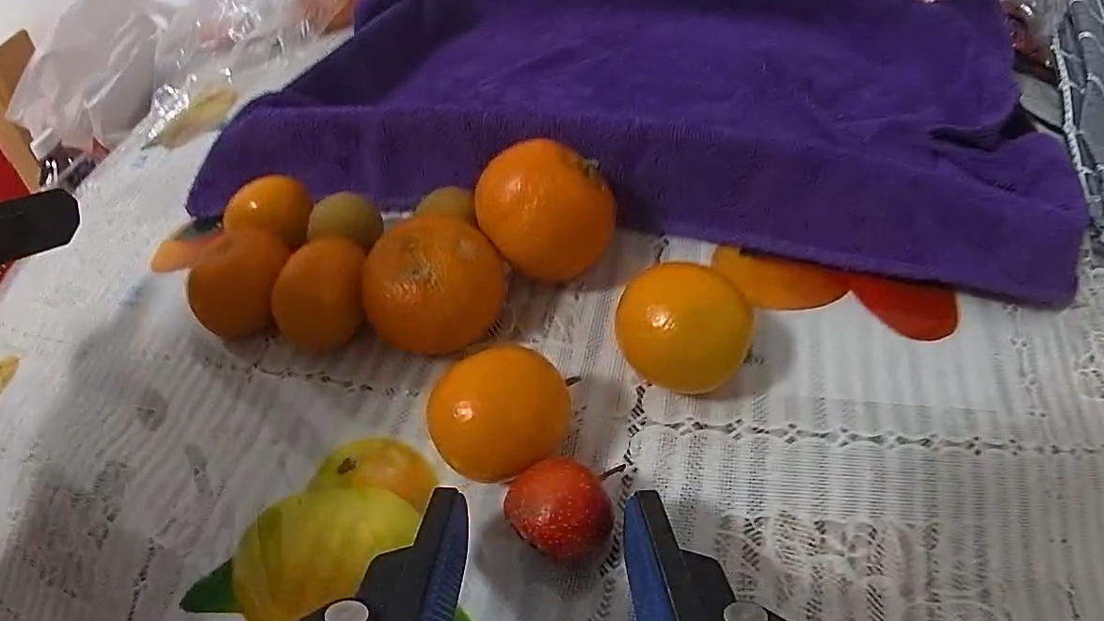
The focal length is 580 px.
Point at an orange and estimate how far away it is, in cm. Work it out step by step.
Pixel: (499, 408)
Endpoints: (435, 444), (563, 380)
Size in the image = √((563 − 435)² + (444 − 380)²) = 143 px
Real size ≈ 3.3 cm
Distance = focal length × real size ÷ size in the image = 580 × 3.3 ÷ 143 = 13.4 cm
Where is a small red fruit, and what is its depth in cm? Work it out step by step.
Pixel: (557, 506)
Endpoints: (518, 476), (606, 540)
Size in the image = √((606 − 518)² + (540 − 476)²) = 109 px
Real size ≈ 2.2 cm
Distance = focal length × real size ÷ size in the image = 580 × 2.2 ÷ 109 = 11.7 cm
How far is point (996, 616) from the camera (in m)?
0.096
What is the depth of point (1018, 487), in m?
0.113
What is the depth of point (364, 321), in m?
0.180
